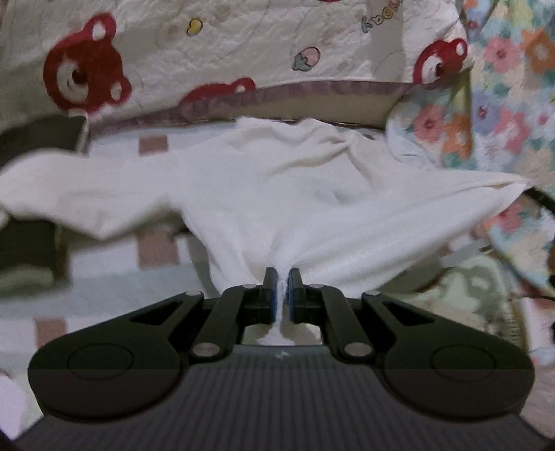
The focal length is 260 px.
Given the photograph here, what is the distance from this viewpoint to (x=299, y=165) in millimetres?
519

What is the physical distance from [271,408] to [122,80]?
2.176 feet

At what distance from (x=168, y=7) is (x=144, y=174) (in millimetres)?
362

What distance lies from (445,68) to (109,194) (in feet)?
3.10

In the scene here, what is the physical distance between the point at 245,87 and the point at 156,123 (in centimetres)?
23.6

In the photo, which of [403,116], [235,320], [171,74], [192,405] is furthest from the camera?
[403,116]

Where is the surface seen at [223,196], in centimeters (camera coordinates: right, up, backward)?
(-9.5, 3.6, -42.1)

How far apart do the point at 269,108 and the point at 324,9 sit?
0.31 m

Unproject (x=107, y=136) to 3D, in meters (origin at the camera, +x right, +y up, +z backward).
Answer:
(-0.400, 0.188, -0.478)

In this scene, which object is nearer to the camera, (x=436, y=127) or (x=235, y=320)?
(x=235, y=320)

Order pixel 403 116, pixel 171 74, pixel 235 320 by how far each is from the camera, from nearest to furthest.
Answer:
1. pixel 235 320
2. pixel 171 74
3. pixel 403 116

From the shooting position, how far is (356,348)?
2.45 inches

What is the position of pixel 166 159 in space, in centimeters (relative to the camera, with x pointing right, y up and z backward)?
(-20.8, 10.7, -43.4)

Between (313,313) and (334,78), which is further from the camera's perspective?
(334,78)

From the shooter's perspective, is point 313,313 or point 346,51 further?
point 346,51

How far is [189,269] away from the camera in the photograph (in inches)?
14.36

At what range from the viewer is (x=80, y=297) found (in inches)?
11.17

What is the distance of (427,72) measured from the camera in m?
0.62

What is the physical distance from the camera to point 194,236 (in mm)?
395

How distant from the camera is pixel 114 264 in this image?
328 mm

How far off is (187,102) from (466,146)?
0.88m

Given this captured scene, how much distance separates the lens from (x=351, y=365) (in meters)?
0.06

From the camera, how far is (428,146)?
0.78 metres
